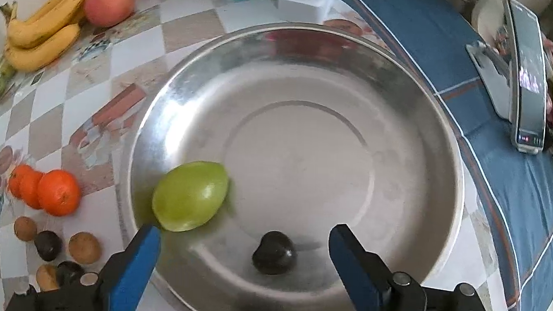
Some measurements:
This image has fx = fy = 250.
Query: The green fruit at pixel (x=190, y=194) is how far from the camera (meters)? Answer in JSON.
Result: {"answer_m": 0.147}
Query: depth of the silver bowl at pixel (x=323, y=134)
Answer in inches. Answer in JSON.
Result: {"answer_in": 7.2}
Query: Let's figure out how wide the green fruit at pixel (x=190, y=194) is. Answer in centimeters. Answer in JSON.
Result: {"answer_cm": 5.2}
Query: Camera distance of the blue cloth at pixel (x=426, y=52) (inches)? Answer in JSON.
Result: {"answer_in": 8.1}
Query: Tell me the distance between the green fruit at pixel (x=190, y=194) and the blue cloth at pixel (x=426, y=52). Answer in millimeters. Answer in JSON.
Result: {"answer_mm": 276}
